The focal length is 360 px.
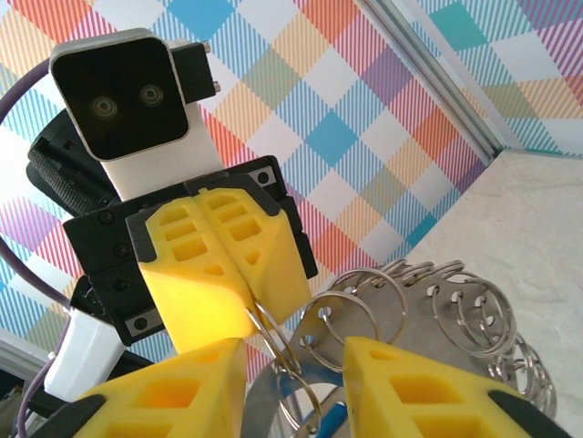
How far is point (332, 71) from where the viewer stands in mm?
725

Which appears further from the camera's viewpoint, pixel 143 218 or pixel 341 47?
pixel 341 47

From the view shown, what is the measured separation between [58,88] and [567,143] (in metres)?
0.790

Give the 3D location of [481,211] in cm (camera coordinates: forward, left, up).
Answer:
(71.8, -39.2, 1.8)

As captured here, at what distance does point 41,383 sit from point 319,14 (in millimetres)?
733

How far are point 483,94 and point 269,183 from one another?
0.704m

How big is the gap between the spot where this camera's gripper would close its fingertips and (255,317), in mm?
14

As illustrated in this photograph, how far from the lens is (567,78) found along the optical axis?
530 mm

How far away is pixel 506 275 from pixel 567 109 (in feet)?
0.945

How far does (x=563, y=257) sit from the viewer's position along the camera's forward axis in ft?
1.749

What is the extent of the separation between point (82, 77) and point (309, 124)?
0.643m

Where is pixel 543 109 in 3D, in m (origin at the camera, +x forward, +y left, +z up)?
(0.622, -0.450, 0.193)

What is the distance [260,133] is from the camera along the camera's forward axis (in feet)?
2.385

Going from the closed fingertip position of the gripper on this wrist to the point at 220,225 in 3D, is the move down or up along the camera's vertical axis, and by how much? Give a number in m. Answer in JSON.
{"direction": "up", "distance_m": 0.033}

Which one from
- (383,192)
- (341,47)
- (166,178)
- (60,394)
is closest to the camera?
(166,178)

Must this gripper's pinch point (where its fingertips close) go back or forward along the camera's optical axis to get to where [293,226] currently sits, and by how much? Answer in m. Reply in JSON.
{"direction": "forward", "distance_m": 0.085}

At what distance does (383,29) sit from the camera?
0.717 metres

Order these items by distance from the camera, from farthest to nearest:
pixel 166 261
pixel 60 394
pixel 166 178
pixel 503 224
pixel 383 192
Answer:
pixel 383 192 > pixel 503 224 > pixel 60 394 > pixel 166 178 > pixel 166 261

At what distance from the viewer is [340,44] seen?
0.714 metres

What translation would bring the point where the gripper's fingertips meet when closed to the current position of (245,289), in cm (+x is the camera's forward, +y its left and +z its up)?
(0.4, 1.3, 1.6)

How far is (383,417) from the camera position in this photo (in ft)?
0.185

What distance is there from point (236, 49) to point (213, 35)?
48mm

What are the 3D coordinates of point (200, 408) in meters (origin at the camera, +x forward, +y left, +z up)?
(0.060, 0.015, -0.032)

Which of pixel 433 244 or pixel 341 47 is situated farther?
pixel 433 244

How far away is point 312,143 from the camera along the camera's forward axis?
2.479 feet

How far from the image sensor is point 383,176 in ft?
2.660

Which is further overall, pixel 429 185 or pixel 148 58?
pixel 429 185
